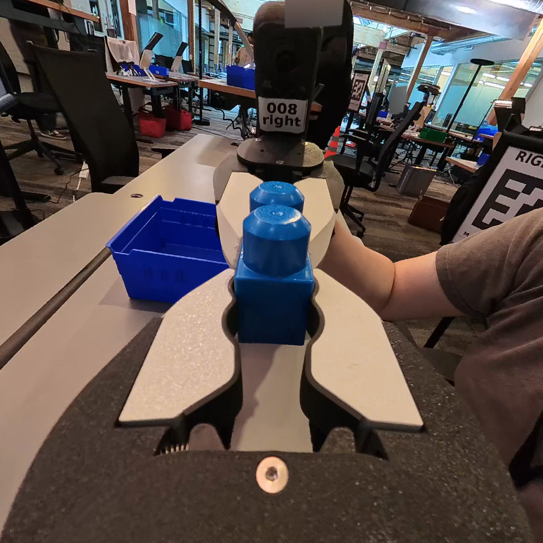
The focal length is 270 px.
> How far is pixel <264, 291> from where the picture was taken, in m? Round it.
Estimated at 0.11 metres.
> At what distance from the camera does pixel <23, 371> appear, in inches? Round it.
I'd say 12 inches.
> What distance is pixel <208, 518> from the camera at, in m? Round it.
It's 0.04 metres away.
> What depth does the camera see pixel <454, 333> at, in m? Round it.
Its depth is about 1.64 metres.
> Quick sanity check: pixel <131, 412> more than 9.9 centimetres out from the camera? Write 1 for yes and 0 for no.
0
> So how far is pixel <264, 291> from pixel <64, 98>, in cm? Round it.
~134 centimetres
